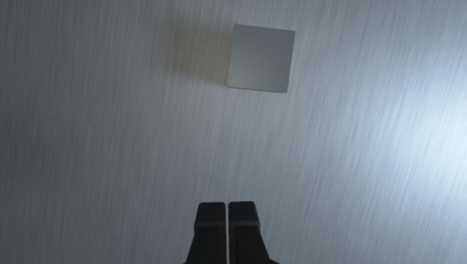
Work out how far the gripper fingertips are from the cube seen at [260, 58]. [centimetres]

About 8.8 centimetres.

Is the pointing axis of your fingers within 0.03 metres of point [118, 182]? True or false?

False.

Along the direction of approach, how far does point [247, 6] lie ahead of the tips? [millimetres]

About 83 millimetres.

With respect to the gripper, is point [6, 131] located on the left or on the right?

Left.

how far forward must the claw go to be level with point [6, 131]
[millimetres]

About 84 millimetres.

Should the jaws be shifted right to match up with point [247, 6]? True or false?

True.

